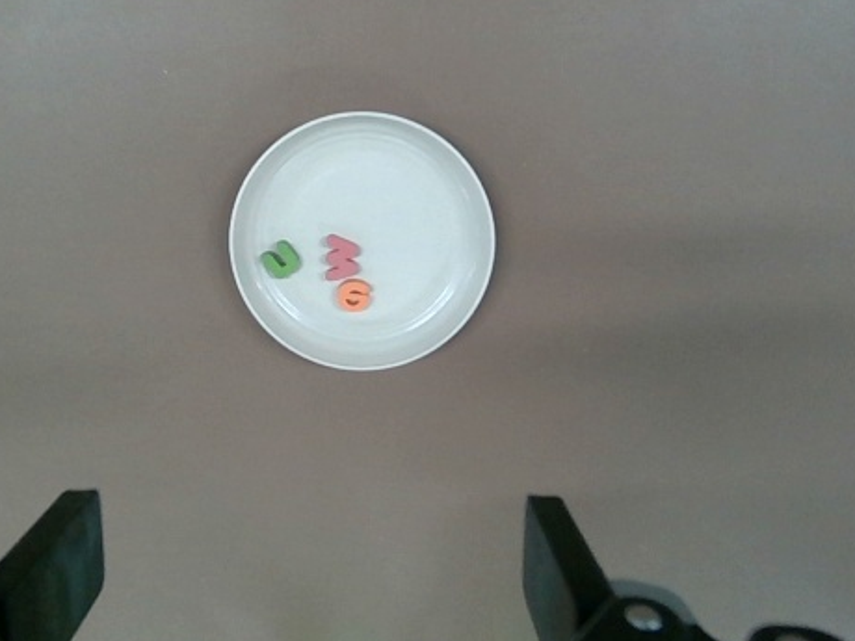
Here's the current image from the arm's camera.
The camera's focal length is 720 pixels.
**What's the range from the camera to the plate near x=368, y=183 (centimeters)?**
Roughly 54.9 centimeters.

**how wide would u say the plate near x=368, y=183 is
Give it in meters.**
0.200 meters

